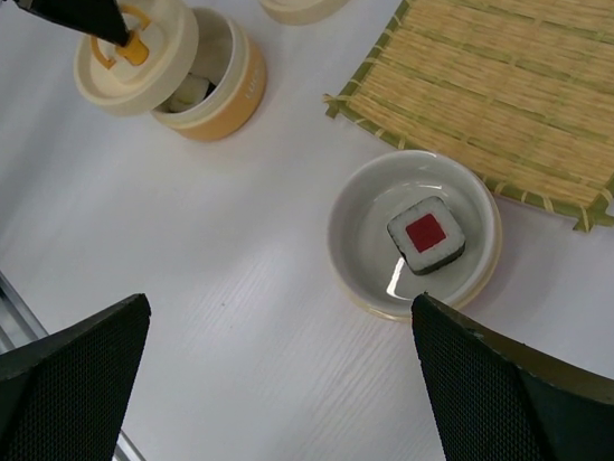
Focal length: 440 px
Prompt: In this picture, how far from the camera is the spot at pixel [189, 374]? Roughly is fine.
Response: roughly 38 cm

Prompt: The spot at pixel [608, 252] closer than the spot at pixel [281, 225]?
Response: yes

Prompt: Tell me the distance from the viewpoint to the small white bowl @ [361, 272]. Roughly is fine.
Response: roughly 32 cm

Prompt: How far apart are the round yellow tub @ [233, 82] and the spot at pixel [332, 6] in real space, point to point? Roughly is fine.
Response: roughly 12 cm

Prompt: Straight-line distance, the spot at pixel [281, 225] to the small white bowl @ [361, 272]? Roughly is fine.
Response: roughly 9 cm

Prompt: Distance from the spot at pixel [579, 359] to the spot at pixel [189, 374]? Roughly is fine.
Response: roughly 30 cm

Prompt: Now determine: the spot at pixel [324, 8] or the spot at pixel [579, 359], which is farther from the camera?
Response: the spot at pixel [324, 8]

